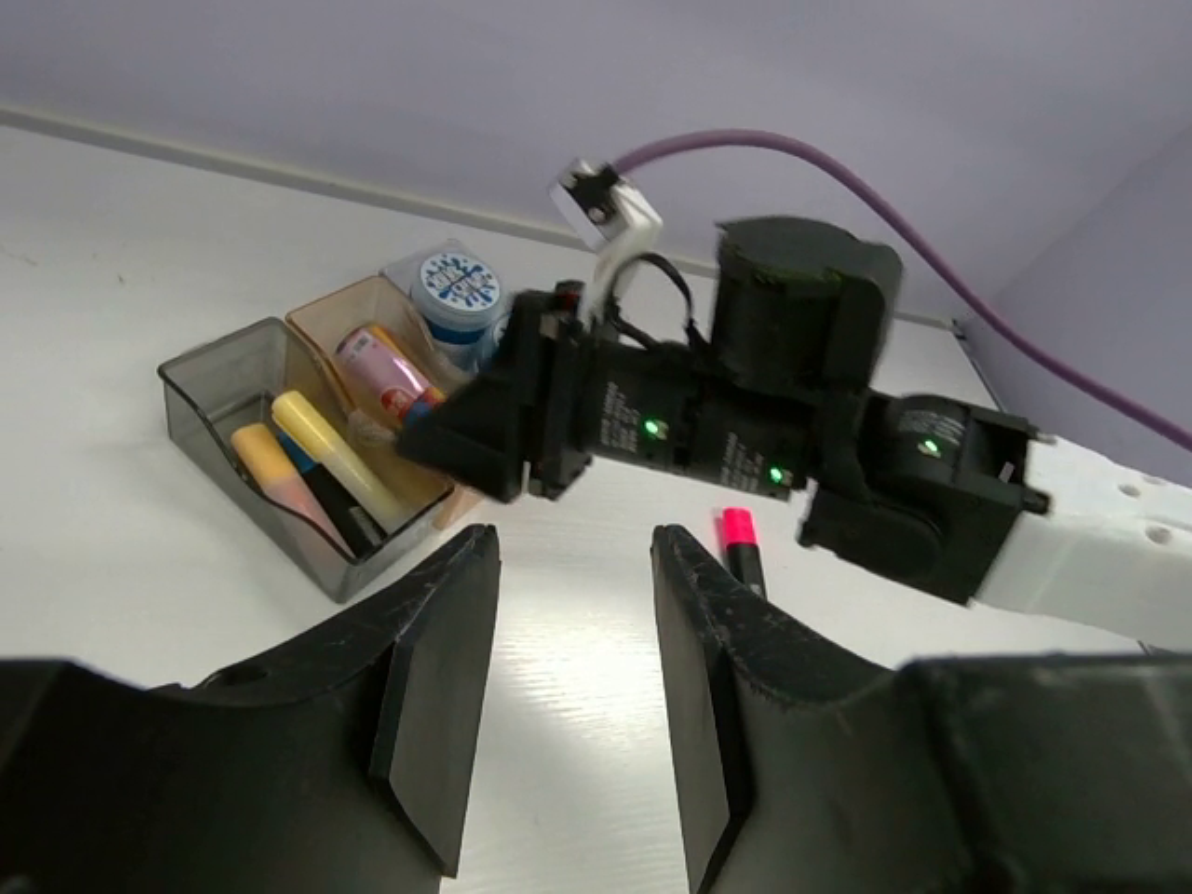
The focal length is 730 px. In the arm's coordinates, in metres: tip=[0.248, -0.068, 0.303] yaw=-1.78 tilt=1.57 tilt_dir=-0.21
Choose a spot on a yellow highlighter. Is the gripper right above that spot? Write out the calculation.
Yellow highlighter: at (295, 418)
Where the gripper would land: (355, 835)
Gap right in the image ≈ -0.086 m
Gap up in the image ≈ 0.215 m
Image right, in the arm's axes = (cos(yaw), sin(yaw)) = (cos(-1.78), sin(-1.78)) = (-0.208, -0.978)
Image up, in the arm's axes = (-sin(yaw), cos(yaw)) = (0.978, -0.208)
Move = gap right × image right + gap up × image up = -0.086 × (-0.208, -0.978) + 0.215 × (0.978, -0.208) = (0.228, 0.039) m
Target = tip + move = (0.248, -0.068) + (0.228, 0.039) = (0.476, -0.029) m
Distance to move = √(0.228² + 0.039²) = 0.231 m
Lined up (within 0.02 m)? 0.231 ≥ 0.02, so no
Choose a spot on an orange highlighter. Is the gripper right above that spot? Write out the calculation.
Orange highlighter: at (254, 442)
Where the gripper would land: (355, 835)
Gap right in the image ≈ -0.105 m
Gap up in the image ≈ 0.206 m
Image right, in the arm's axes = (cos(yaw), sin(yaw)) = (cos(-1.78), sin(-1.78)) = (-0.208, -0.978)
Image up, in the arm's axes = (-sin(yaw), cos(yaw)) = (0.978, -0.208)
Move = gap right × image right + gap up × image up = -0.105 × (-0.208, -0.978) + 0.206 × (0.978, -0.208) = (0.223, 0.060) m
Target = tip + move = (0.248, -0.068) + (0.223, 0.060) = (0.471, -0.008) m
Distance to move = √(0.223² + 0.060²) = 0.231 m
Lined up (within 0.02 m)? 0.231 ≥ 0.02, so no
